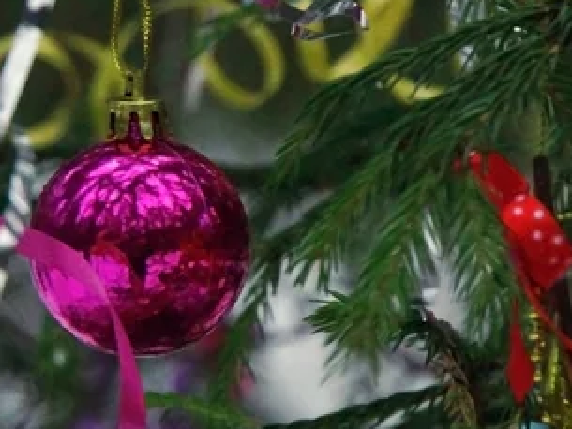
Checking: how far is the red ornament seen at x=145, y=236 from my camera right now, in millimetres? Approximately 559 mm.
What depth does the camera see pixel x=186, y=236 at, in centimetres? The camera is 56.2 cm from pixel x=186, y=236.
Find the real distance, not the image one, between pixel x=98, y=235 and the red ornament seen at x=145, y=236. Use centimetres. 1.3 cm or so.
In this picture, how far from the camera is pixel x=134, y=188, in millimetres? I'd estimate 561 mm.
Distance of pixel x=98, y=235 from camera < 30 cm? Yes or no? No
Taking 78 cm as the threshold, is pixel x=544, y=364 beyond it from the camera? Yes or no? No
